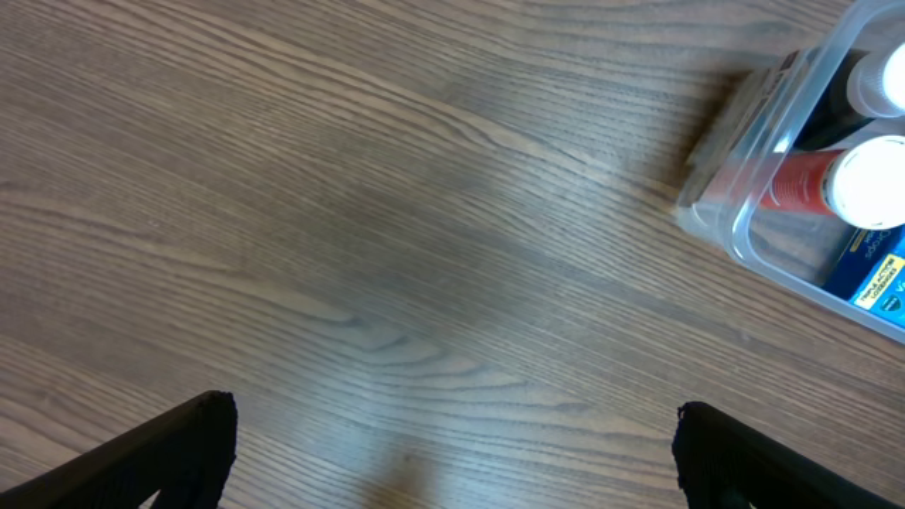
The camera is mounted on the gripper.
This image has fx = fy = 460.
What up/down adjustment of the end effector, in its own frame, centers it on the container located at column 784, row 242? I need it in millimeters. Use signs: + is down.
56
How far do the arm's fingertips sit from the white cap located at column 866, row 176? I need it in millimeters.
187
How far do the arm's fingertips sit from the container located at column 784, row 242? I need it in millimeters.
314
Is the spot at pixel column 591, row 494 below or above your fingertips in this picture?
below
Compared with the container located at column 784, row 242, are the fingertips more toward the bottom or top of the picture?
bottom
